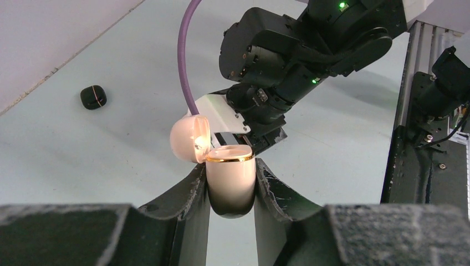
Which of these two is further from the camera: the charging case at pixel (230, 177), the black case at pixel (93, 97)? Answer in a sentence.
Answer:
Between the charging case at pixel (230, 177) and the black case at pixel (93, 97), the greater distance from the camera belongs to the black case.
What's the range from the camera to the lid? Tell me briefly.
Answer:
The lid appears at a camera distance of 10 cm.
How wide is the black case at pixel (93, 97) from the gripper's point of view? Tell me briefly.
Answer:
The black case at pixel (93, 97) is roughly 4 cm across.
